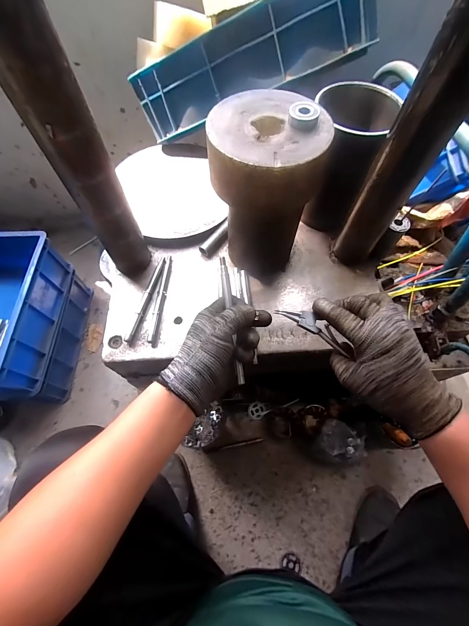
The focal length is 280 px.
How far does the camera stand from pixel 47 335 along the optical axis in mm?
729

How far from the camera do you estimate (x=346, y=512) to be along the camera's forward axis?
0.707 meters

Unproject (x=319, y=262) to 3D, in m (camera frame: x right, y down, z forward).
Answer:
(0.154, -0.091, 0.504)

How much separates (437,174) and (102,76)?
0.857 m

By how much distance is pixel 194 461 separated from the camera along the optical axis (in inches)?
29.60

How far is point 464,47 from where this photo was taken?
9.53 inches

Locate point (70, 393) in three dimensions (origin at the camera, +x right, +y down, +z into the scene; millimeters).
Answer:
(-487, 238, 827)

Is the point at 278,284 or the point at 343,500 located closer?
the point at 278,284

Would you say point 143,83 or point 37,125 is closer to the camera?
point 37,125

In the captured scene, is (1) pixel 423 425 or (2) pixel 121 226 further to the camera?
(2) pixel 121 226

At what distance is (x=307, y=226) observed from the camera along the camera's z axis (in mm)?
541

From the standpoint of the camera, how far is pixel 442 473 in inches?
11.42

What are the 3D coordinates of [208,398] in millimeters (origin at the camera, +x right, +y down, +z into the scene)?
(-29, 97, 315)

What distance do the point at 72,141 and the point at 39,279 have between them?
21.43 inches

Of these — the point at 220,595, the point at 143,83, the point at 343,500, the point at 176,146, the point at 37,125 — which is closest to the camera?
the point at 37,125

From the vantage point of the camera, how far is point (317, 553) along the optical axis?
668mm

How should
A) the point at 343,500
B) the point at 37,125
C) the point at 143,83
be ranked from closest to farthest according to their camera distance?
the point at 37,125
the point at 143,83
the point at 343,500

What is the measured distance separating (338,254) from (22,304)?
2.280 feet

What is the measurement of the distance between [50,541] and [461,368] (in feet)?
2.519

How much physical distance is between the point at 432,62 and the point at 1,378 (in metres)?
0.838

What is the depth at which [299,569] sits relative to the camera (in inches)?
25.79

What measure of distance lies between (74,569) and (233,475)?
514 mm

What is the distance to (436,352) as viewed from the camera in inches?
21.20
